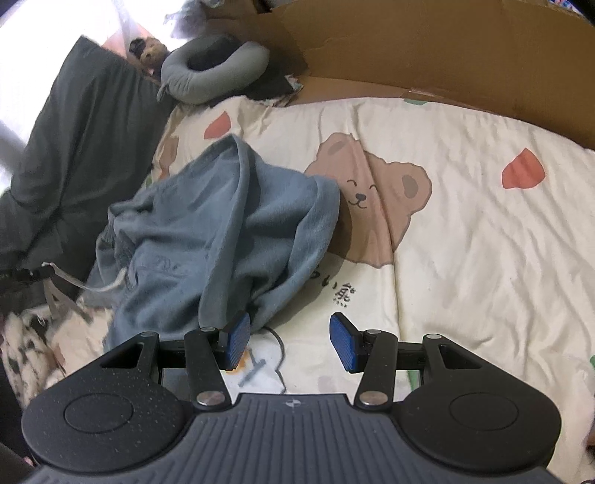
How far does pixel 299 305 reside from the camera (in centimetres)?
29.9

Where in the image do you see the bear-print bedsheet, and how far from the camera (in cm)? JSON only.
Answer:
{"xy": [464, 242], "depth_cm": 24.4}

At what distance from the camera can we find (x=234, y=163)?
42.6 cm

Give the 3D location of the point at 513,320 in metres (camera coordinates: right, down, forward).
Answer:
(0.200, 0.060, 0.185)

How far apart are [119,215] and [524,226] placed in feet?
2.02

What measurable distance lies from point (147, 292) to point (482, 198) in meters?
0.42

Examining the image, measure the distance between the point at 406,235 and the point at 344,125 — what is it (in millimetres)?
229

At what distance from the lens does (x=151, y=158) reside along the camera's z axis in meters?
0.62

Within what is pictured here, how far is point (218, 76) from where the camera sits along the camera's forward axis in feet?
1.66

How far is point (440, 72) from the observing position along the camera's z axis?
32.6cm

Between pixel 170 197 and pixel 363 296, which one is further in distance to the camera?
pixel 170 197

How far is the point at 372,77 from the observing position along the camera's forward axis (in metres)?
0.46

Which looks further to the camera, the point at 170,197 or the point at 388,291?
the point at 170,197

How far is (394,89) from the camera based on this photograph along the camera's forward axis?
0.43 m

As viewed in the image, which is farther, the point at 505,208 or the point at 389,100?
the point at 389,100

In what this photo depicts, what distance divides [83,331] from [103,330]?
0.12m

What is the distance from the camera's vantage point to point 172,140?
0.59 m

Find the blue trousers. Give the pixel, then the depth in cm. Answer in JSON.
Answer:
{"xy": [223, 230], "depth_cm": 29.8}

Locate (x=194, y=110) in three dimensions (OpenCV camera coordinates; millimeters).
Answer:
(-259, -369, 595)
